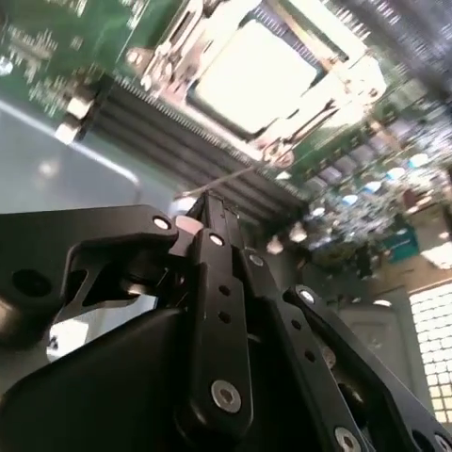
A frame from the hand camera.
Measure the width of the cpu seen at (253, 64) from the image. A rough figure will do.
4 centimetres, roughly.
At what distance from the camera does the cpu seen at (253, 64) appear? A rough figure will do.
16 centimetres.
